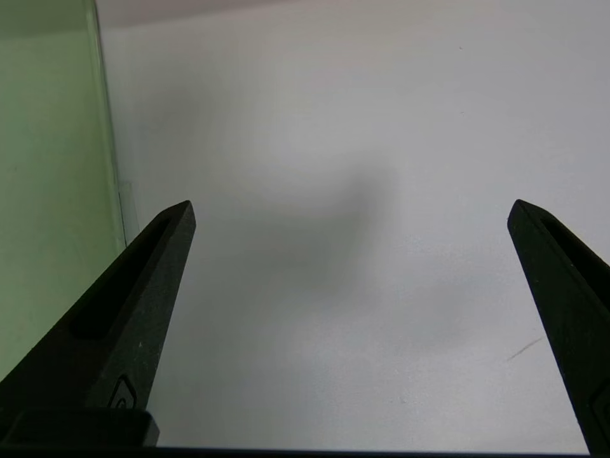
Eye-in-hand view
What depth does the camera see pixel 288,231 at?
Roughly 22.2 cm
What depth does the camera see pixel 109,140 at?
Roughly 22.3 cm
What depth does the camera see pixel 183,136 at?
Roughly 22.6 cm
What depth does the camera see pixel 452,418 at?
Roughly 21.3 cm
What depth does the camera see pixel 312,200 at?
Roughly 22.3 cm
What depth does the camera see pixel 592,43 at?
Roughly 22.7 cm
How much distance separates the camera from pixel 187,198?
Roughly 22.3 cm
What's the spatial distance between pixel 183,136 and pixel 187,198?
Roughly 3.4 cm
